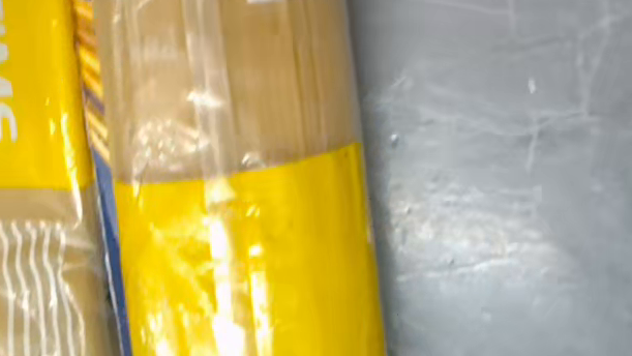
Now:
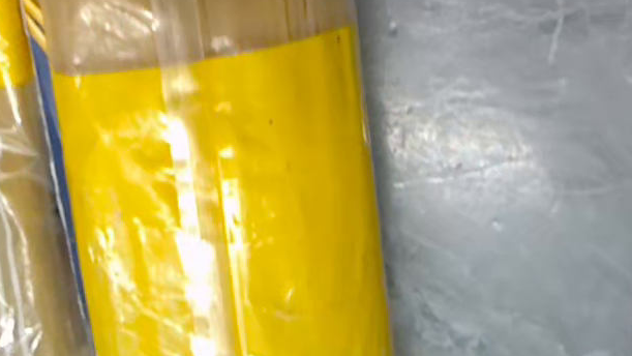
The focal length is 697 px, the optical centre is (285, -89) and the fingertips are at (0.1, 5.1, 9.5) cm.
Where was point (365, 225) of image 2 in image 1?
[370, 313]
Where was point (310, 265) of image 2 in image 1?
[324, 348]
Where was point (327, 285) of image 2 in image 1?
out of view
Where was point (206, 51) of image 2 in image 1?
[239, 164]
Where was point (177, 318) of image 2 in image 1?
out of view
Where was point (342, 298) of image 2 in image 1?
out of view
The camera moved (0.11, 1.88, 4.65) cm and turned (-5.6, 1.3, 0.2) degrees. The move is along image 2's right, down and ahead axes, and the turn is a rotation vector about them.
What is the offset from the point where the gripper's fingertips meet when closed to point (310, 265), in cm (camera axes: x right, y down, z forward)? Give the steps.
In image 1: (324, 348)
Lens distortion: small
With the camera's turn undone = (324, 348) rotated by (5.6, -1.3, -0.2) degrees = (308, 258)
Shift in y = 258 − 265 = -7 px, too small to triangulate
Depth ≈ 17.7 cm
Right of the camera ≈ 0.6 cm
Down from the camera ≈ 8.4 cm
Offset = (right, down, depth) − fingertips = (0.6, 8.4, 17.7) − (0.1, 5.1, 9.5) = (0.5, 3.3, 8.2) cm
Is that point where the fingertips would close? no
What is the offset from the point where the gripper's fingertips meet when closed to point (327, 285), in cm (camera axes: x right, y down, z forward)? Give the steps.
In image 1: out of view, so can't triangulate
Depth ≈ 17.9 cm
Right of the camera ≈ 1.1 cm
Down from the camera ≈ 9.0 cm
Offset = (right, down, depth) − fingertips = (1.1, 9.0, 17.9) − (0.1, 5.1, 9.5) = (1.0, 3.9, 8.4) cm
Is that point where the fingertips would close? no
